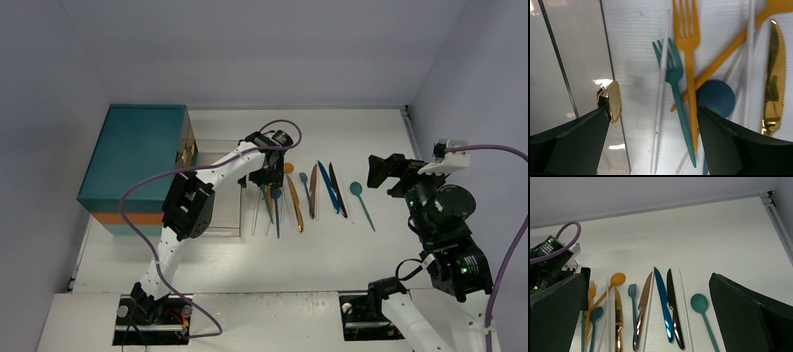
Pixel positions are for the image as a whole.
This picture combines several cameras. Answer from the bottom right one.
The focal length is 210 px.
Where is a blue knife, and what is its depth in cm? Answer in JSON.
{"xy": [664, 302], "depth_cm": 53.4}
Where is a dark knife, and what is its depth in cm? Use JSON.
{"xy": [672, 308], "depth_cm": 52.0}
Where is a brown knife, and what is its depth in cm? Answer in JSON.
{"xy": [642, 312], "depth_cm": 52.9}
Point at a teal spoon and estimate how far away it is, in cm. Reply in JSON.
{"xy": [700, 305], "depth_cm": 49.8}
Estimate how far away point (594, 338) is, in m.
0.518
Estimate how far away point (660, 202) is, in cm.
76.8
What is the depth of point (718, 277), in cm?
12.9
